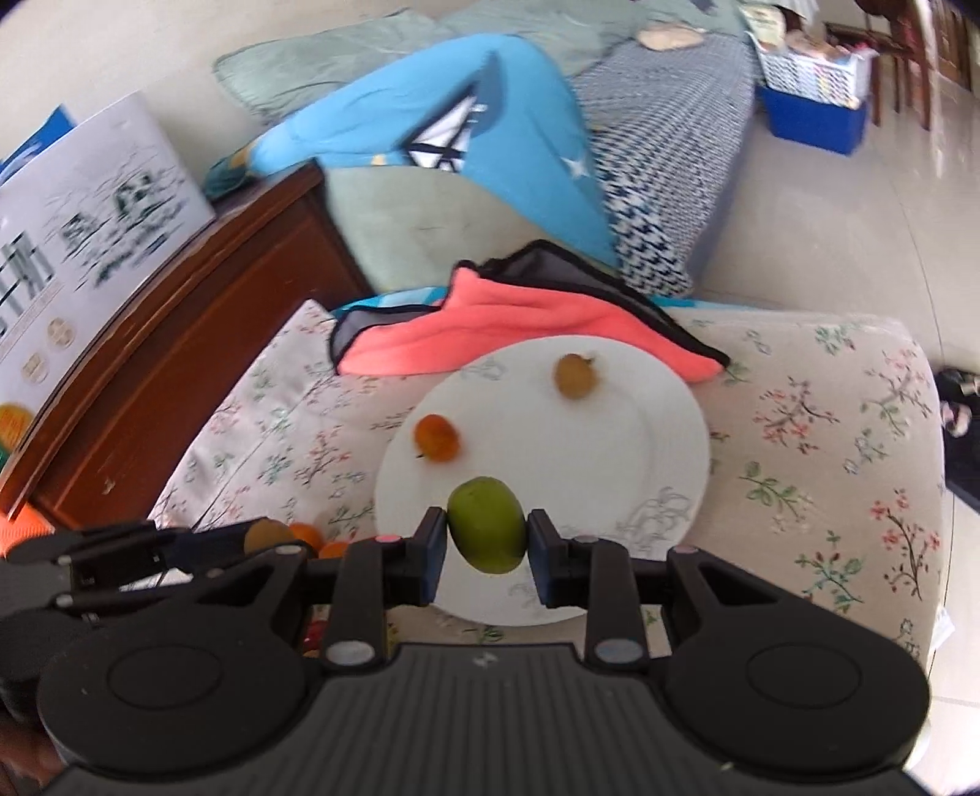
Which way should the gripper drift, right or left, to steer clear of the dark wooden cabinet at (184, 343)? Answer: right
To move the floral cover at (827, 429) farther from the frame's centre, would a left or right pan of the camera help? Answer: left
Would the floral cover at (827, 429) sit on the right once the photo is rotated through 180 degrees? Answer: no
